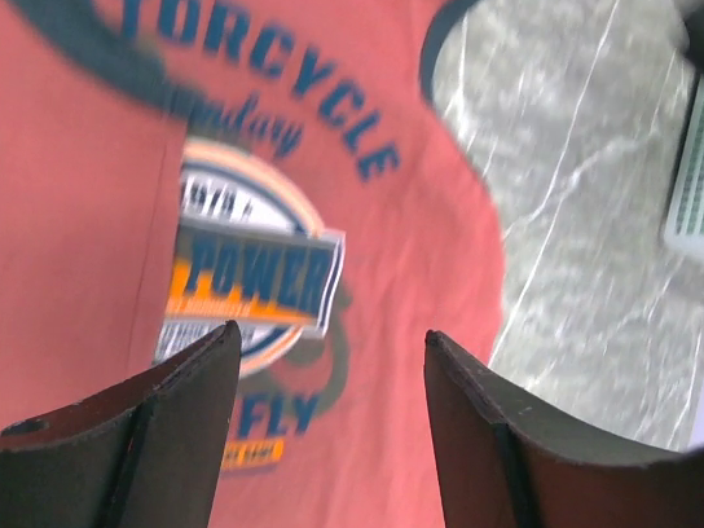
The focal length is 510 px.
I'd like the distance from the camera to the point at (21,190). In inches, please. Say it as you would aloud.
nine inches
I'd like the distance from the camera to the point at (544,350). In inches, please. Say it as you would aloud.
eighteen inches
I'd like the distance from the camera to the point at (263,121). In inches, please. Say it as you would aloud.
eleven inches
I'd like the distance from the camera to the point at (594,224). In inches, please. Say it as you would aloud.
nineteen inches
